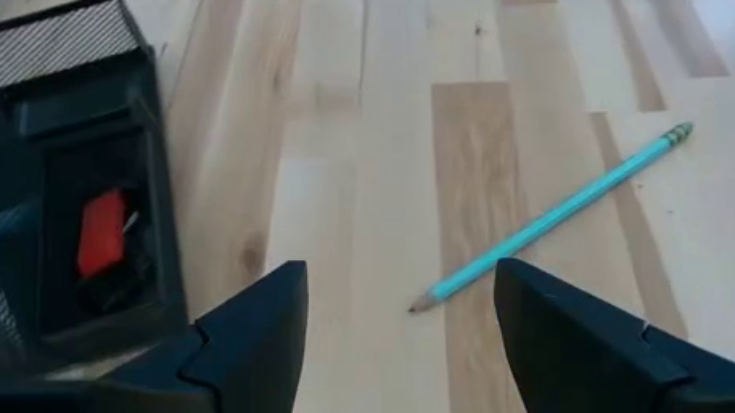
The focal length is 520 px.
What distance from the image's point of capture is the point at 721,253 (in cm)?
25.1

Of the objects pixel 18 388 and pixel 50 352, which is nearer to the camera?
pixel 18 388

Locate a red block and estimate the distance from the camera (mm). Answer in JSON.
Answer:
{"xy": [102, 230], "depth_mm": 255}

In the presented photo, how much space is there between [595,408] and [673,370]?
1.3cm

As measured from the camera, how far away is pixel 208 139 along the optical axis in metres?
0.309

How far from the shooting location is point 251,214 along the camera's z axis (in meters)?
0.279

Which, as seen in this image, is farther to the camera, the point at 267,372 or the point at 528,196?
the point at 528,196

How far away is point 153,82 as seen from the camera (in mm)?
332

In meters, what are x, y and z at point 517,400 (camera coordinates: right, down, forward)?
(0.063, 0.081, 0.221)

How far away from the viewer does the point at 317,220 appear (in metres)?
0.274

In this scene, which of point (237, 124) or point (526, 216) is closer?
point (526, 216)

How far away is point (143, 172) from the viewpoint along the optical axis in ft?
0.918

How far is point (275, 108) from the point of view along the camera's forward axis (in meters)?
0.319

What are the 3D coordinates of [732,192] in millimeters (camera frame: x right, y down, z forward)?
(188, -8, 270)

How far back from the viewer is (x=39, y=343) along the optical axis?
218 millimetres

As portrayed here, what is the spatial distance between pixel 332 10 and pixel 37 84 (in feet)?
0.675

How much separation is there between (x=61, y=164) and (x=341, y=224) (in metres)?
0.165

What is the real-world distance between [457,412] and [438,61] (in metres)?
0.212
